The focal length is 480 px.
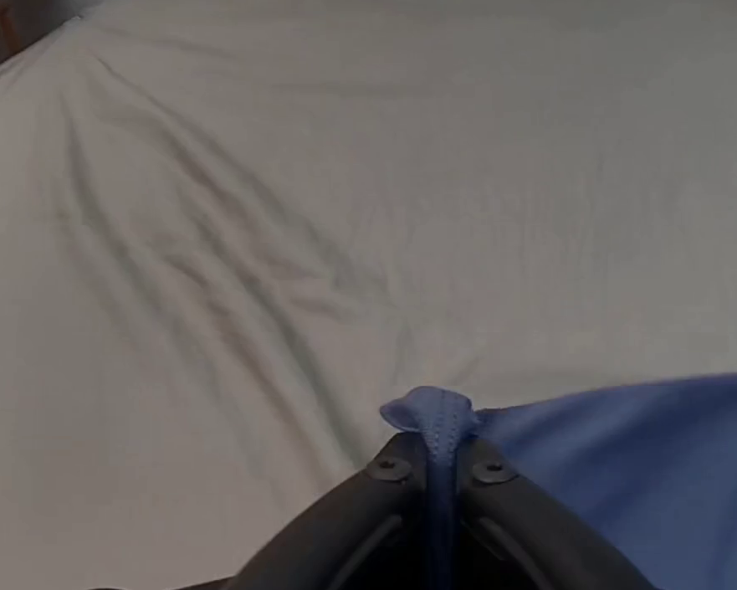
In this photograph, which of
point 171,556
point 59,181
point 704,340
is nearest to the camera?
point 171,556

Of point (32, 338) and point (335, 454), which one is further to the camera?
point (32, 338)

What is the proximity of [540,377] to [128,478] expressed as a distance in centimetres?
19.9

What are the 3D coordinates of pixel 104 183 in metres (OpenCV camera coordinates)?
(-0.240, -0.090, 0.384)

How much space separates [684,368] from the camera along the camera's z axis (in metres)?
0.202

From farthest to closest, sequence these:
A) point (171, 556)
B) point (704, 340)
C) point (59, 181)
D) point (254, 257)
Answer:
point (59, 181) > point (254, 257) > point (704, 340) > point (171, 556)

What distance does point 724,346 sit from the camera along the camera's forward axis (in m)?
0.215

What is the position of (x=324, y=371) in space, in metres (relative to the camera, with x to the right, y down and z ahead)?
(-0.022, 0.038, 0.234)

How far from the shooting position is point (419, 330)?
249mm

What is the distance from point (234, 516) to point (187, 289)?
145mm

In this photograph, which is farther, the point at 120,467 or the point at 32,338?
the point at 32,338

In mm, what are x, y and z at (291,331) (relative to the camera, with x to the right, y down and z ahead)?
(-41, 20, 253)

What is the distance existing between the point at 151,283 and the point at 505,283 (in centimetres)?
21.8

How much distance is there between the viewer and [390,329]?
25.0cm

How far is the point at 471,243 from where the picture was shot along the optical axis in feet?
0.972

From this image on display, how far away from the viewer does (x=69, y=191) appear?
38.2 cm

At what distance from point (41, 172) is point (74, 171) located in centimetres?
5.0

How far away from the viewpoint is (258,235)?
12.40 inches

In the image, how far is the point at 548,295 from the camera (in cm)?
25.8

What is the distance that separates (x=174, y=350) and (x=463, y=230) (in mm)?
192

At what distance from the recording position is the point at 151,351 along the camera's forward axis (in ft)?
0.815

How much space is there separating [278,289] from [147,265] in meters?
0.098

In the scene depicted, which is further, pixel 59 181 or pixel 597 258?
pixel 59 181
